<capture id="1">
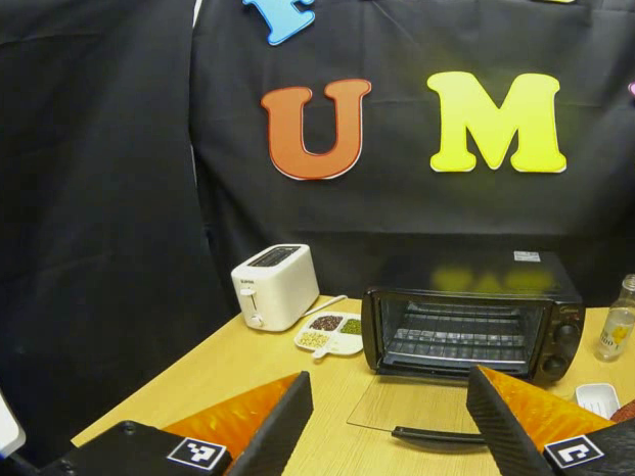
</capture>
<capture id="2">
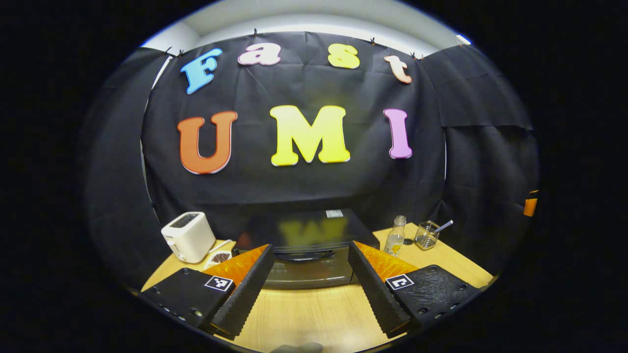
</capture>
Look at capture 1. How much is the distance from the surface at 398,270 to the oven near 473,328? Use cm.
approximately 19.4 centimetres

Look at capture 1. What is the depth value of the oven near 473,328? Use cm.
approximately 51.9 centimetres

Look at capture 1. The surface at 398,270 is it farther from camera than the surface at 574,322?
yes

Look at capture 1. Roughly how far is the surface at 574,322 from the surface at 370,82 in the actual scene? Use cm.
approximately 75.1 centimetres

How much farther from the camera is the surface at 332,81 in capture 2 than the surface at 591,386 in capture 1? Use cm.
30.0 centimetres

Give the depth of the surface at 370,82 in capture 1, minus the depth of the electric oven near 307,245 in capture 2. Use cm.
46.0 centimetres

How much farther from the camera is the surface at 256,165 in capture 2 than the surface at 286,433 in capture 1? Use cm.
48.9 centimetres

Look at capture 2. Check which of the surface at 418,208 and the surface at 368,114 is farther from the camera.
the surface at 418,208

